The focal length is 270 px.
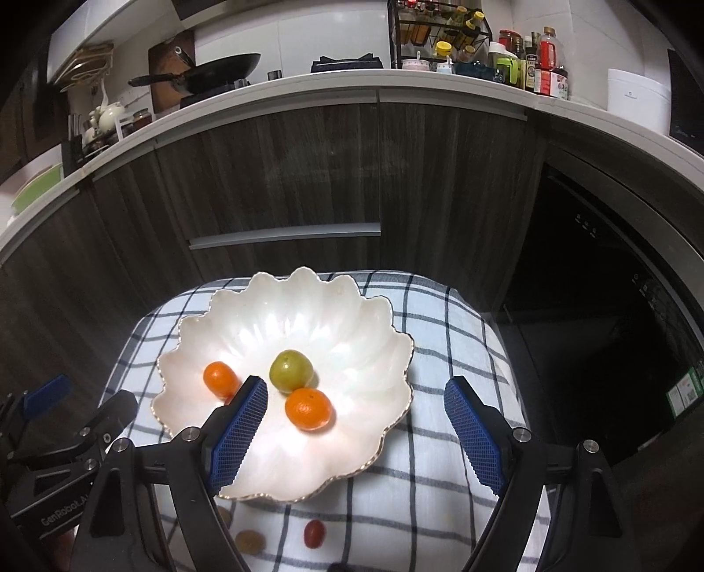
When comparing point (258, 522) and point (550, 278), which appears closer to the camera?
point (258, 522)

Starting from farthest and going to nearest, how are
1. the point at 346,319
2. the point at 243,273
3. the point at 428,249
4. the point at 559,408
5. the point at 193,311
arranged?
the point at 243,273 > the point at 428,249 > the point at 559,408 > the point at 193,311 > the point at 346,319

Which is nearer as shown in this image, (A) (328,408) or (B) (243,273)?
(A) (328,408)

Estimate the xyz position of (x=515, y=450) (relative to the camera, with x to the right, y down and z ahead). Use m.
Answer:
(0.049, 0.044, 0.063)

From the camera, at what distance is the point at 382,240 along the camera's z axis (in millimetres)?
700

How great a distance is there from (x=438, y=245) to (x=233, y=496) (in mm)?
701

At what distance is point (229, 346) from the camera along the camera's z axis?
33.0cm

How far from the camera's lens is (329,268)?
767 millimetres

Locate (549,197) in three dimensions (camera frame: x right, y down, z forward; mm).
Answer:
(444, -244, 468)

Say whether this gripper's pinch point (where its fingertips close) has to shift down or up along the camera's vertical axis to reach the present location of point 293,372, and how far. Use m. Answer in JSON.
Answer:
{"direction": "down", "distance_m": 0.033}

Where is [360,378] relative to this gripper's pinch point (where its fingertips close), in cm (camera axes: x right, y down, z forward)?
(0.4, 4.6, 16.4)

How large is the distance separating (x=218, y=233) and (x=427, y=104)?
2.087 feet

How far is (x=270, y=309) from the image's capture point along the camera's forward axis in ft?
1.16

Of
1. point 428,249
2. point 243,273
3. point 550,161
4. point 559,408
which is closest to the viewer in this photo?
point 550,161

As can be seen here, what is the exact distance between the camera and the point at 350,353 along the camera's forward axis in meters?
0.32

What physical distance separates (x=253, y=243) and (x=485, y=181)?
634 millimetres

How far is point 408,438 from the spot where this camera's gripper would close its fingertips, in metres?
0.16

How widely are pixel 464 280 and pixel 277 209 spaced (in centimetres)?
57.1

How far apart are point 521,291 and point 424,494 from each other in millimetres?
648

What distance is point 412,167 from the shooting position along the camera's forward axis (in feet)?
1.83

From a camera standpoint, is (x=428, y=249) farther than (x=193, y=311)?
Yes

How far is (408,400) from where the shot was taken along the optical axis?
211mm

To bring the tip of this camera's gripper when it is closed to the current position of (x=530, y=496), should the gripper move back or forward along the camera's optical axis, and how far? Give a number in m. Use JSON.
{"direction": "back", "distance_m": 0.084}

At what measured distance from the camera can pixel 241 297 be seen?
0.34 metres

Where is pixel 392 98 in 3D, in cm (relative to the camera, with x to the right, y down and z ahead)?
(7.6, -42.8, 44.3)

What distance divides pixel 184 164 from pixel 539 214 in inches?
35.54

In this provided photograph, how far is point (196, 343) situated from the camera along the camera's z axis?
0.985 feet
